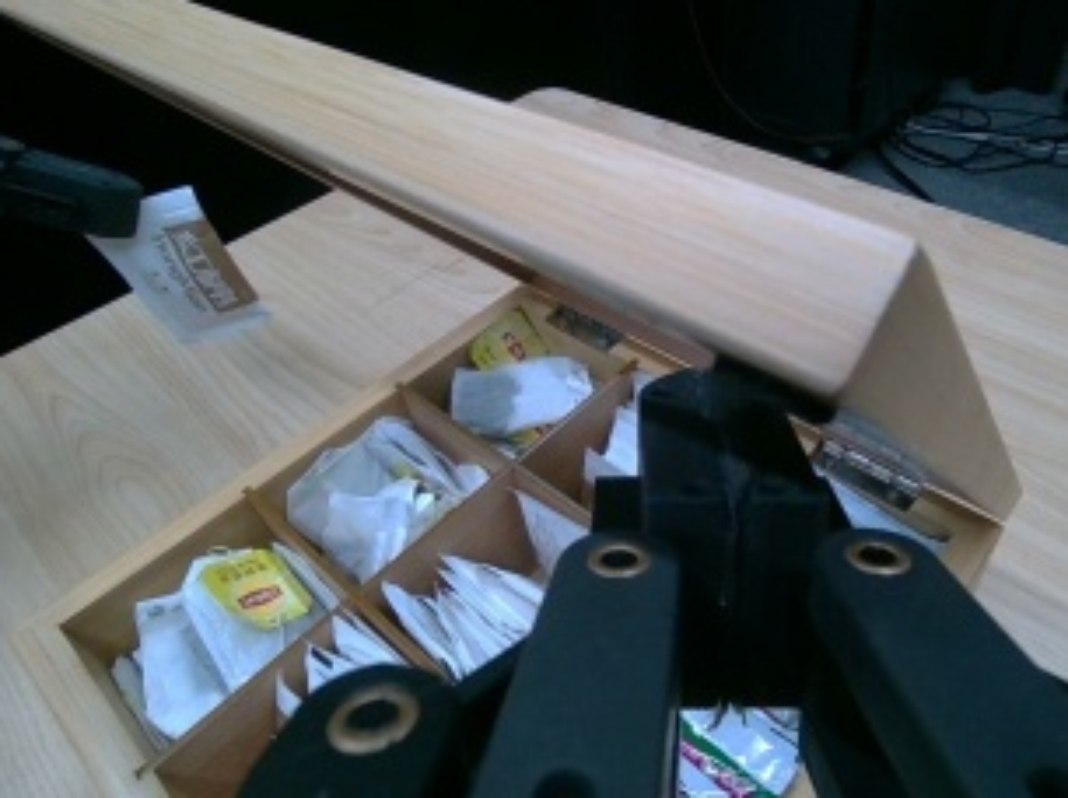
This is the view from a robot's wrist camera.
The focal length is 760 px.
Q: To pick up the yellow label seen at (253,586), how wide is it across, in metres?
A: 0.022 m
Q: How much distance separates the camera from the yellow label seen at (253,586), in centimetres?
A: 26.1 cm
